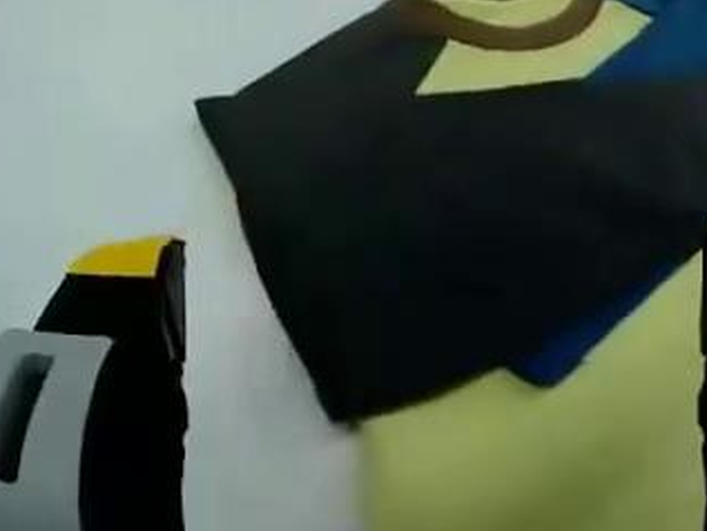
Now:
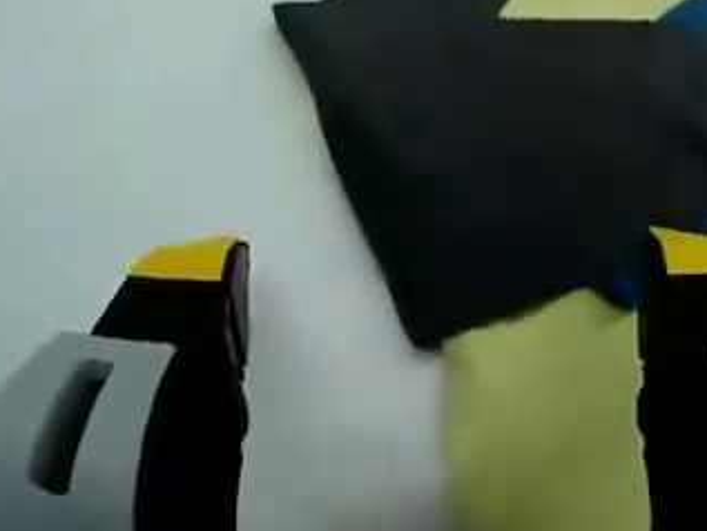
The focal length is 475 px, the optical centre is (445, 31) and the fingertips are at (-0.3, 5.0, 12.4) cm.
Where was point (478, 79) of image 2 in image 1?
[395, 163]
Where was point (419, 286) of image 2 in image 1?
[339, 364]
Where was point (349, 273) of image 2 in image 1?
[270, 356]
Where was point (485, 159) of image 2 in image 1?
[399, 246]
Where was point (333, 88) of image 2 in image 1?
[252, 184]
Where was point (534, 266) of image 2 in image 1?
[453, 343]
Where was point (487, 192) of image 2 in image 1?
[401, 279]
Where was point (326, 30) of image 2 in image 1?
[246, 124]
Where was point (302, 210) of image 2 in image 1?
[224, 296]
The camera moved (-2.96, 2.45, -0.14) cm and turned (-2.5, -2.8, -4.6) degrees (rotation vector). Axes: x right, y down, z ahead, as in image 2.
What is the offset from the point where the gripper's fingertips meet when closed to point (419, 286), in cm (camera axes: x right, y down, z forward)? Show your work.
In image 1: (339, 364)
Lens distortion: too large to triangulate
Estimated depth ~ 12.7 cm
Right of the camera ~ -0.8 cm
Down from the camera ~ 7.6 cm
Offset = (right, down, depth) - fingertips = (-0.8, 7.6, 12.7) - (-0.3, 5.0, 12.4) = (-0.5, 2.6, 0.3) cm
Between the fingers? no
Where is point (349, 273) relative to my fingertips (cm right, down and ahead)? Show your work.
In image 1: (270, 356)
Lens distortion: too large to triangulate
Estimated depth ~ 13.2 cm
Right of the camera ~ -3.0 cm
Down from the camera ~ 7.5 cm
Offset = (right, down, depth) - fingertips = (-3.0, 7.5, 13.2) - (-0.3, 5.0, 12.4) = (-2.7, 2.5, 0.8) cm
Between the fingers? no
